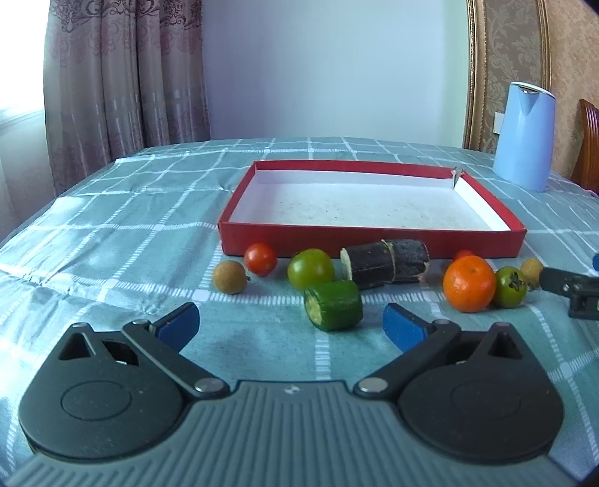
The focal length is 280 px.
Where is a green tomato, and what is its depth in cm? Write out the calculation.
Pixel: (310, 268)
Edges: (287, 275), (332, 261)
Span in pixels = sqrt((332 - 287)^2 + (275 - 261)^2) = 47 px
True span ≈ 3.4 cm
Distance from the camera = focal length * true span / span in pixels = 280 * 3.4 / 47 = 20.3 cm
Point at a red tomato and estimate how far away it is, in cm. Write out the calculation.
Pixel: (258, 257)
Edges: (248, 248), (272, 270)
Span in pixels = sqrt((272 - 248)^2 + (270 - 248)^2) = 33 px
True span ≈ 2.7 cm
Distance from the camera = focal length * true span / span in pixels = 280 * 2.7 / 33 = 22.9 cm
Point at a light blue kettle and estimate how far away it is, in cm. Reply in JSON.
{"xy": [523, 159], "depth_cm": 43.3}
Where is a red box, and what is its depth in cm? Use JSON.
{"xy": [294, 206], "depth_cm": 33.5}
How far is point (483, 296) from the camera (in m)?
0.167
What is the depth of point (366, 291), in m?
0.210
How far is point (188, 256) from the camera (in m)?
0.250
